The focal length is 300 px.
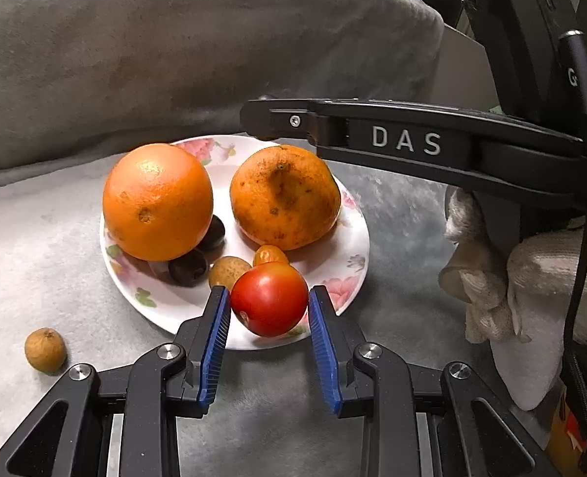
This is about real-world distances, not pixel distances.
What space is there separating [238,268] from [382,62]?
327 mm

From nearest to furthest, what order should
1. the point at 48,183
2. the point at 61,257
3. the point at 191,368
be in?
the point at 191,368 < the point at 61,257 < the point at 48,183

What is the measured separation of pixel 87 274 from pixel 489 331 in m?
0.233

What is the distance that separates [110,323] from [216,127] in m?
0.217

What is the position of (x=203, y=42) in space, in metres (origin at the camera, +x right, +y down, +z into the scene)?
(-0.073, -0.164, 0.205)

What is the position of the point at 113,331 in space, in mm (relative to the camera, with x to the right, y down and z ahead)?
(-104, 57, 149)

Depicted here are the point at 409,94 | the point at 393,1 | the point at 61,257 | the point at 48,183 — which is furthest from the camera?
the point at 409,94

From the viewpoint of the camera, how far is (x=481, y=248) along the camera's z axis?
0.365 feet

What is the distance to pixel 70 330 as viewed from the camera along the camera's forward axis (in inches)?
5.44

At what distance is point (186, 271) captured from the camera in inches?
6.74

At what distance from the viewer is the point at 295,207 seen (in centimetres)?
17.8

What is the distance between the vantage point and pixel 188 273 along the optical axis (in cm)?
17.2

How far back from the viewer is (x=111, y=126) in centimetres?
21.9

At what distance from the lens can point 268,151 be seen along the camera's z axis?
19.4 cm

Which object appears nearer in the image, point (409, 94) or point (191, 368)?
point (191, 368)

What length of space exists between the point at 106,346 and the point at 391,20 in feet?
1.394

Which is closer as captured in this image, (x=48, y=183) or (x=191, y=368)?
(x=191, y=368)

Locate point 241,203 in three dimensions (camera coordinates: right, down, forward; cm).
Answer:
(-3.2, -2.2, 18.6)

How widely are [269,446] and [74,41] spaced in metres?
0.293

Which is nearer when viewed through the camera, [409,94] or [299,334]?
[299,334]

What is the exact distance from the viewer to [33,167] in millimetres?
199

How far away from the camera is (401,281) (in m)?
0.223

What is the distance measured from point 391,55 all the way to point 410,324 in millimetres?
327
